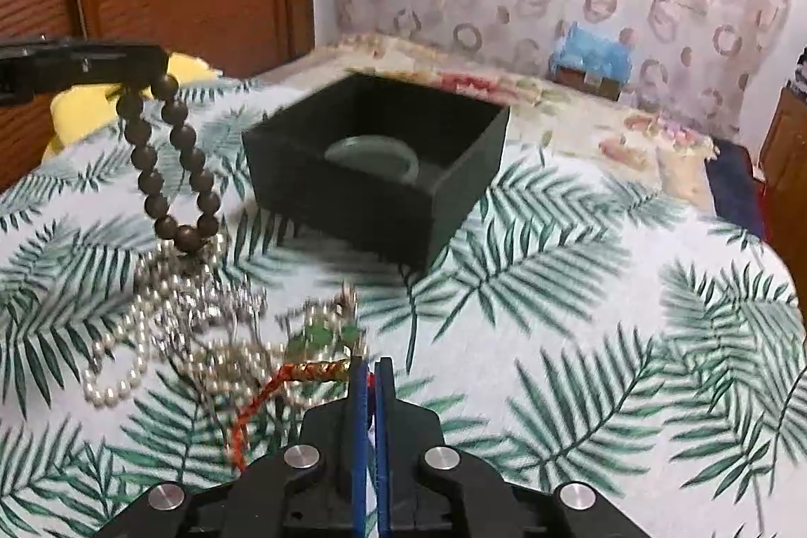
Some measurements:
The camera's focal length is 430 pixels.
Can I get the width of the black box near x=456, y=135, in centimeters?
about 15.1 centimeters
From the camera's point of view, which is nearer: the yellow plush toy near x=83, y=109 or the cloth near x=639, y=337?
the cloth
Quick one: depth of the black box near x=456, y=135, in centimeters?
about 30.1 centimeters
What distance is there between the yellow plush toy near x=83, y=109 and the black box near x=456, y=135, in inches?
about 24.4 inches
